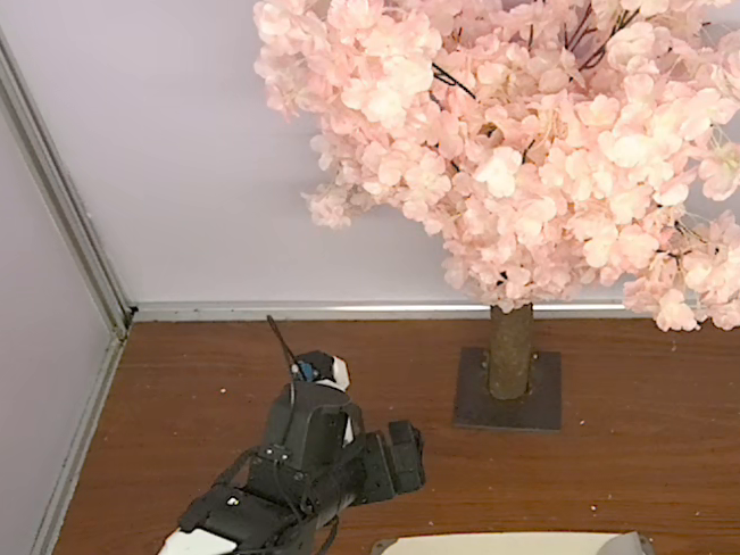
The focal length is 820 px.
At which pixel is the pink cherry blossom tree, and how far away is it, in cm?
(566, 118), 65.9 cm
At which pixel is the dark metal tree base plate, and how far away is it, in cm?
(475, 403), 112.5 cm
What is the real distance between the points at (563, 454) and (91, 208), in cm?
73.3
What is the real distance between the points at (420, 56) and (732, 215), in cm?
33.8
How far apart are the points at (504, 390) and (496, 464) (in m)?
0.106
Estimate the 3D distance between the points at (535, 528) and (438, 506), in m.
0.125
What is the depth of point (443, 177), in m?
0.755
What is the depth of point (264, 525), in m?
0.591
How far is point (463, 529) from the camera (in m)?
1.006
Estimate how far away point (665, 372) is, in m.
1.165
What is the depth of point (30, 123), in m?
0.998
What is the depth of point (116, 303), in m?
1.245
